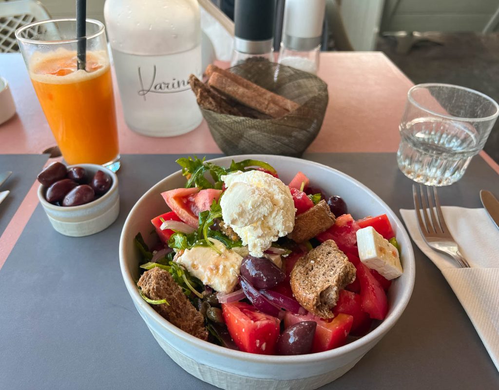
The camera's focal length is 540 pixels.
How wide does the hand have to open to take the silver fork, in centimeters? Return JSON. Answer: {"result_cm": 2.5}
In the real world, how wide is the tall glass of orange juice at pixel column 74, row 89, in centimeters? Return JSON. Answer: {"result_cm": 7.5}
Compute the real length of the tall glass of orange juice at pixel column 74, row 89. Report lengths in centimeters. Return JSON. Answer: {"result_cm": 15.4}
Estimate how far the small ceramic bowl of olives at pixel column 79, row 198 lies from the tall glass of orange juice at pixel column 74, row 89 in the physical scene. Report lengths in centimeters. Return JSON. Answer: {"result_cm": 11.0}
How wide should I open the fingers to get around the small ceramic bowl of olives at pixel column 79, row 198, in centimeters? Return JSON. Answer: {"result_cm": 7.0}
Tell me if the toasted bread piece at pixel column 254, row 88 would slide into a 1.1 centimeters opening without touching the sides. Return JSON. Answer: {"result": false}
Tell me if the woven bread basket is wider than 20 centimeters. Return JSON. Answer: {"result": false}
